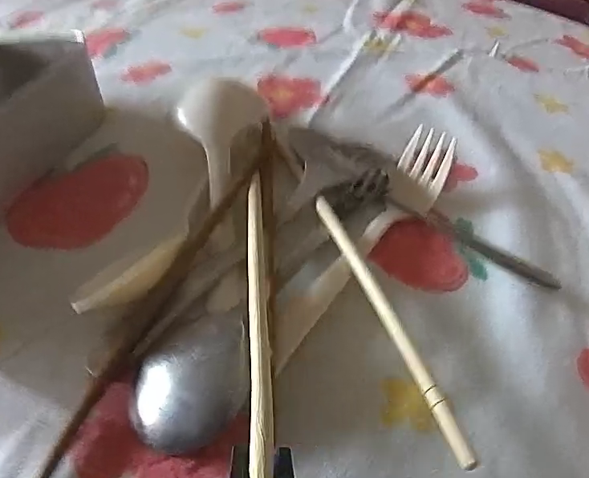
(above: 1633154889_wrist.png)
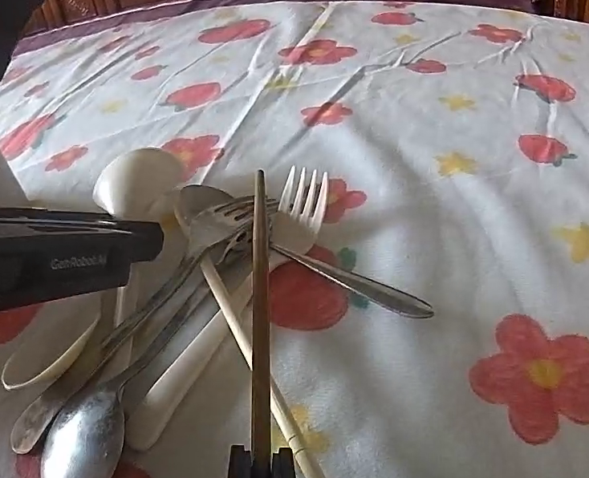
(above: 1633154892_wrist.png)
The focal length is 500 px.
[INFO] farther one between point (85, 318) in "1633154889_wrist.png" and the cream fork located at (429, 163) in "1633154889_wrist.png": the cream fork located at (429, 163) in "1633154889_wrist.png"
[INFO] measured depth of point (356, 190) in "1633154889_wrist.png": 8.7 inches
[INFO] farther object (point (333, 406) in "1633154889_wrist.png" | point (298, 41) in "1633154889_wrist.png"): point (298, 41) in "1633154889_wrist.png"
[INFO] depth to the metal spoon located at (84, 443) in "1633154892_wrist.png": 6.0 inches
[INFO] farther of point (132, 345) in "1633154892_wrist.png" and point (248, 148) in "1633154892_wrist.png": point (248, 148) in "1633154892_wrist.png"
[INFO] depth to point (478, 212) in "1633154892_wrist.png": 9.3 inches
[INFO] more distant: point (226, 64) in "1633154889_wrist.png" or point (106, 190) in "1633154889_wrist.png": point (226, 64) in "1633154889_wrist.png"
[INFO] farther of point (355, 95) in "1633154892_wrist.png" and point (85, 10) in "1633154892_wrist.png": point (85, 10) in "1633154892_wrist.png"
